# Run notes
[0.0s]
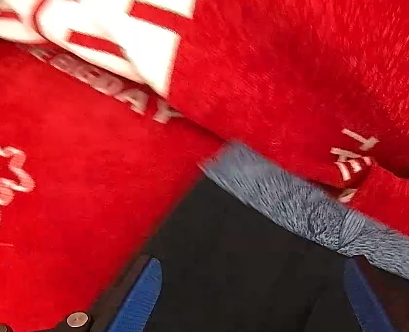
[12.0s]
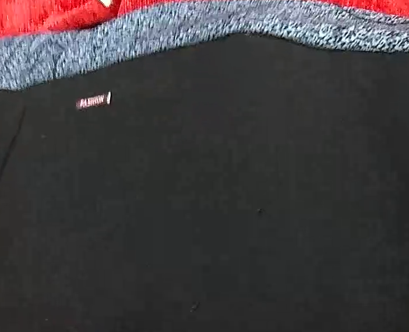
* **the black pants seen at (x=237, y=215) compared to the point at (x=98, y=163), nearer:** The black pants seen at (x=237, y=215)
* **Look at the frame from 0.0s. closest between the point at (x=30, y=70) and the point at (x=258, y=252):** The point at (x=258, y=252)
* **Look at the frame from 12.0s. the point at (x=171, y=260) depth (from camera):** 123 mm
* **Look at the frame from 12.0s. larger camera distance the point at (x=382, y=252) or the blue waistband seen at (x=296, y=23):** The blue waistband seen at (x=296, y=23)
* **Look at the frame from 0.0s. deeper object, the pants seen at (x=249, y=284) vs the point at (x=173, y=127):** The point at (x=173, y=127)
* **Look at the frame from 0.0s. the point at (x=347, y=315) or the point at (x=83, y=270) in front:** The point at (x=347, y=315)
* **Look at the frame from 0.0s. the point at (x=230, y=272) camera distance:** 209 mm
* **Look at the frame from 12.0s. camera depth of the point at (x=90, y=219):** 139 mm
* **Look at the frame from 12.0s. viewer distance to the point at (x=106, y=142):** 155 mm
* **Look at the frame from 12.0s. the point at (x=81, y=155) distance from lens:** 156 mm
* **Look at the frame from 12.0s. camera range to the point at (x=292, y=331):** 101 mm
